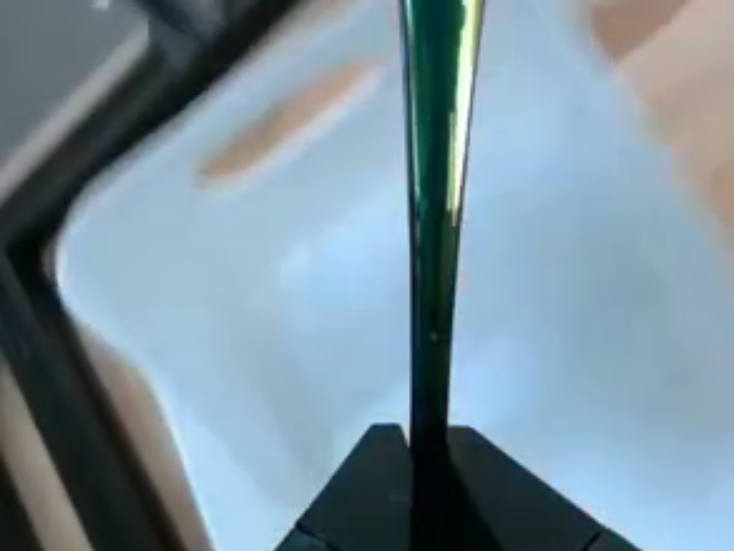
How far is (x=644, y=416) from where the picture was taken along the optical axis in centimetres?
22.0

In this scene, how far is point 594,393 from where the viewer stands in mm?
226

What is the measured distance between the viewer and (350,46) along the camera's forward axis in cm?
19.9

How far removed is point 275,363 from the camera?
227 mm

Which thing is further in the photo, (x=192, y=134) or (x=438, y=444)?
(x=192, y=134)

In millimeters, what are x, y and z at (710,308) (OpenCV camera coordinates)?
(93, 9, 221)

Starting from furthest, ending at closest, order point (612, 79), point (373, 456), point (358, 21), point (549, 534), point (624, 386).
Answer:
1. point (612, 79)
2. point (624, 386)
3. point (358, 21)
4. point (373, 456)
5. point (549, 534)

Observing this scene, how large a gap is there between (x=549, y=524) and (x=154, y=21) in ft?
0.83

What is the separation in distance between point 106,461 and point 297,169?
130mm

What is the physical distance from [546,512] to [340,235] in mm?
158

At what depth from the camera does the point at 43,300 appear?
1.010ft

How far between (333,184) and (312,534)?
15.9cm

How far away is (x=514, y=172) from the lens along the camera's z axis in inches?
9.77

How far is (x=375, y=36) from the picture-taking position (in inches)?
7.87

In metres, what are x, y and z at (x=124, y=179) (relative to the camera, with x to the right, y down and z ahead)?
(-0.062, -0.024, 0.210)

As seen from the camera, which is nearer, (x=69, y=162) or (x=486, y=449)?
(x=486, y=449)

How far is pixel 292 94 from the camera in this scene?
0.20 meters
